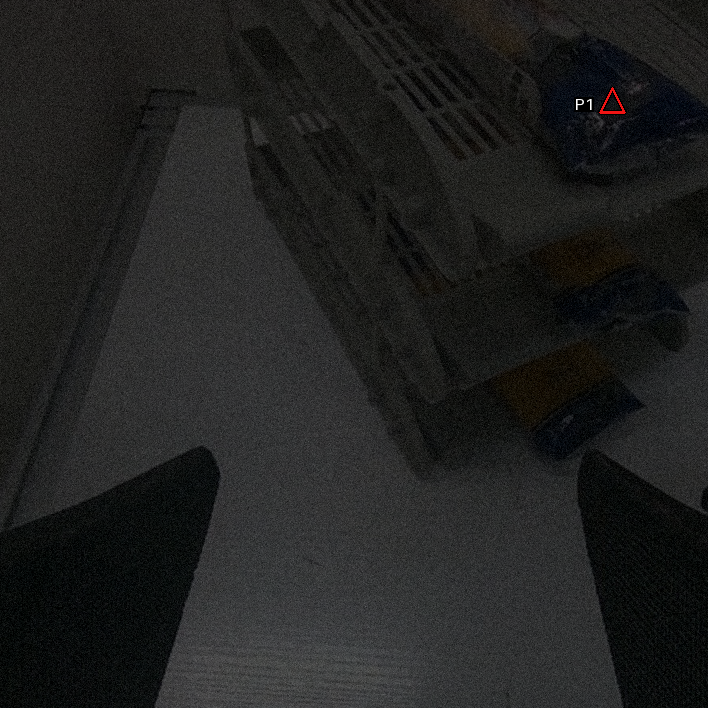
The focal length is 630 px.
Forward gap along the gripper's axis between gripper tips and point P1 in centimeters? about 18.5 cm
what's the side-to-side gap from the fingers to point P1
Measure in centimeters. right: 8.7 cm
